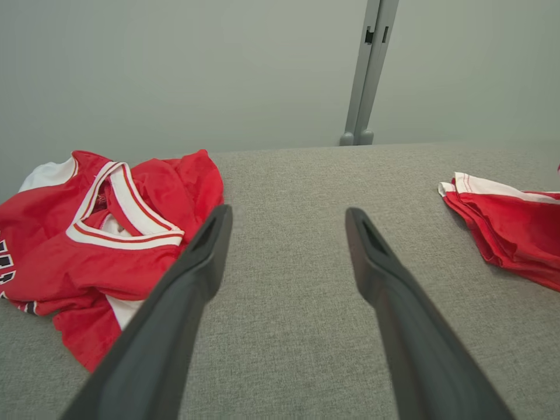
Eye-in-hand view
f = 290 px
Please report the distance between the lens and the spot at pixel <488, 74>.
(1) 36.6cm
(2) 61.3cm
(2)
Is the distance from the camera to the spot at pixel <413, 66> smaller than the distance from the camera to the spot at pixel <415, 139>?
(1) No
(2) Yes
(2)
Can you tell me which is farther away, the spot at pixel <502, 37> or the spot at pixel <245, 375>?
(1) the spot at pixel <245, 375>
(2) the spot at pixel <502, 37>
(2)
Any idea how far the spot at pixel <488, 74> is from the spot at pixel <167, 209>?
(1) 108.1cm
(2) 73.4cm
(2)
